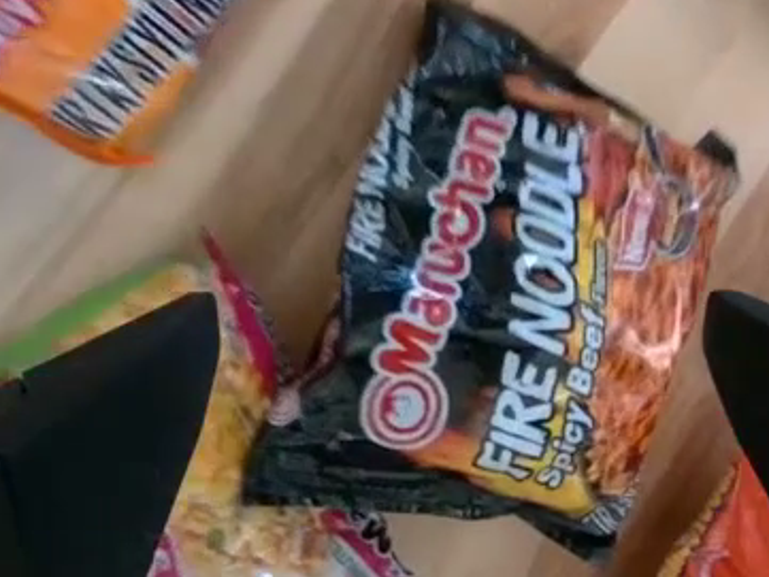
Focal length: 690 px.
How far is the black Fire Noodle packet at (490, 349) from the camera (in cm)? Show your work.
True span ≈ 12.6 cm
Endpoints: (428, 515), (591, 86)
Span in pixels = √((591 - 428)² + (515 - 86)²) = 459 px
Distance = focal length × true span / span in pixels = 690 × 12.6 / 459 = 18.9 cm
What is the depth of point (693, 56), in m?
0.25
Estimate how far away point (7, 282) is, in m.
0.18
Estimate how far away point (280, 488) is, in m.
0.17
